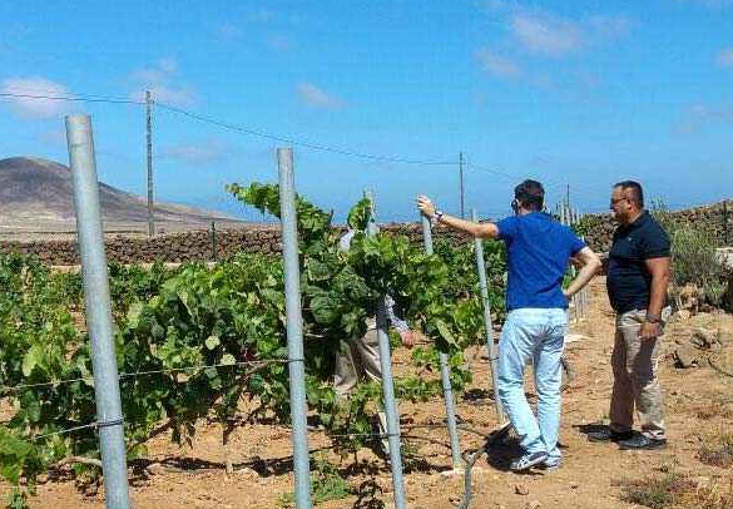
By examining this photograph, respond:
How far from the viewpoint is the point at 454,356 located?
658cm

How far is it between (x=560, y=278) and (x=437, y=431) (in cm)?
211

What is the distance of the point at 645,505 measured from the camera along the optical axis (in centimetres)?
541

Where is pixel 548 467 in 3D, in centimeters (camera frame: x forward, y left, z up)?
(633, -113, -133)

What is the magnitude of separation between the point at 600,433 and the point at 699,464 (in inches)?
37.9

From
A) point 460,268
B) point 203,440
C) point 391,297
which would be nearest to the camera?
point 391,297

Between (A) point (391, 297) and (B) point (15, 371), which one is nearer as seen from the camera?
(A) point (391, 297)

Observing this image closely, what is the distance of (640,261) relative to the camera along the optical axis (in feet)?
20.7

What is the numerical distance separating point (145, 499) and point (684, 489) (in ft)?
10.4

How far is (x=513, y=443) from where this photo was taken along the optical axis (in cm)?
716

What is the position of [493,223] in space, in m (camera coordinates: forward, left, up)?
(6.19, -0.76, 0.18)

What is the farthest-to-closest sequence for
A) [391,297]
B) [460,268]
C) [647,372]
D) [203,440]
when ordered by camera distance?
[460,268] > [203,440] > [647,372] > [391,297]

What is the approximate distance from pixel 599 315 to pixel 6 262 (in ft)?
40.5

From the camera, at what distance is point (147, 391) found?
5.56 metres

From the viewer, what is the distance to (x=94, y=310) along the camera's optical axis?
8.37 ft

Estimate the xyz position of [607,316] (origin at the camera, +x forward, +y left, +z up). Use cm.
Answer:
(1557, -370, -95)

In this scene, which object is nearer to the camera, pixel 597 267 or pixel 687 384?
pixel 597 267

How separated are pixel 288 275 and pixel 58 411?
258 centimetres

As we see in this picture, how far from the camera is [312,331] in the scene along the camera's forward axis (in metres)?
5.28

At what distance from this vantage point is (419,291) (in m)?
5.16

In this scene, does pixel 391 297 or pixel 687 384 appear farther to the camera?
pixel 687 384

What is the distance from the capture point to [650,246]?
6.23 metres

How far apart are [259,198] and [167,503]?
2041mm
